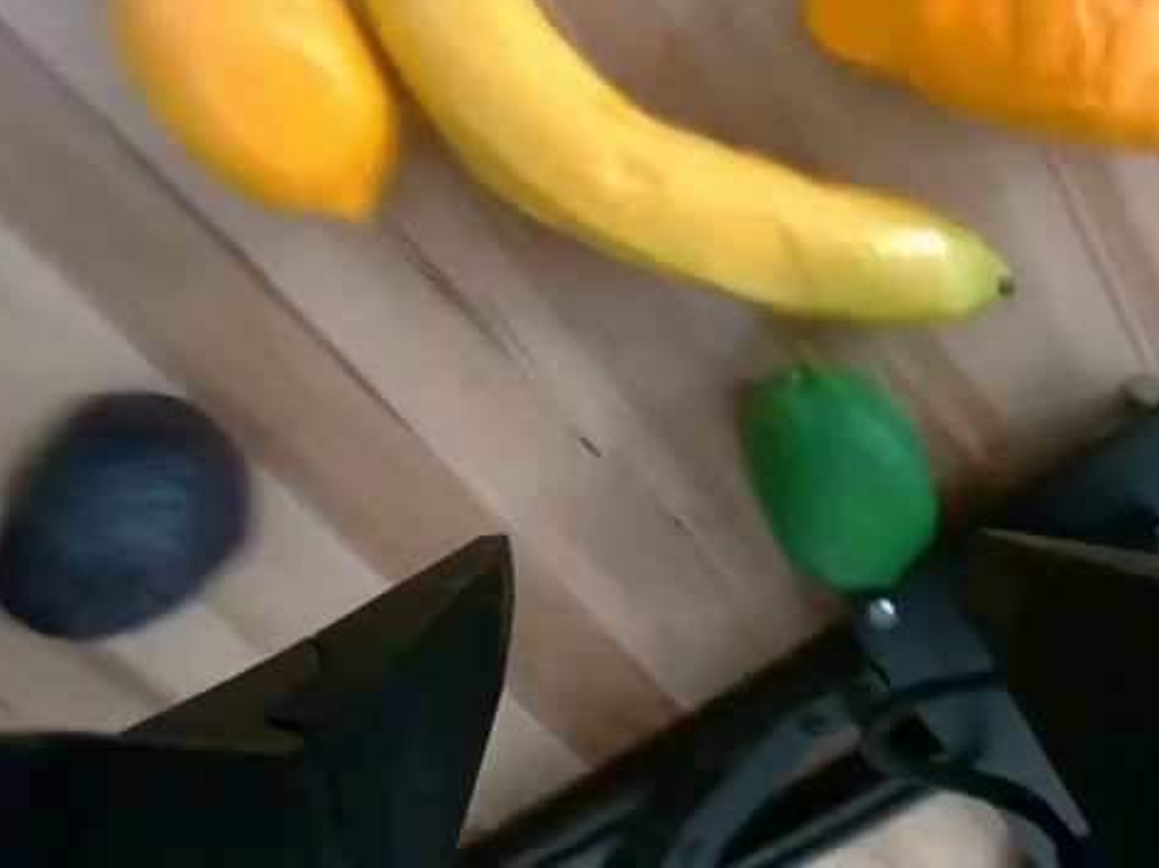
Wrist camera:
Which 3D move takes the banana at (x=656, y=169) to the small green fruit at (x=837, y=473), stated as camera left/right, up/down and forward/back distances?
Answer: right 4.5 centimeters / down 6.8 centimeters / forward 2.7 centimeters
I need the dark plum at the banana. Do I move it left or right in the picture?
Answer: right
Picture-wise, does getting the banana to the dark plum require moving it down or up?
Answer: down
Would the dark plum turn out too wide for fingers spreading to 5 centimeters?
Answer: yes
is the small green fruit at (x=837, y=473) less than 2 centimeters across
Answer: no
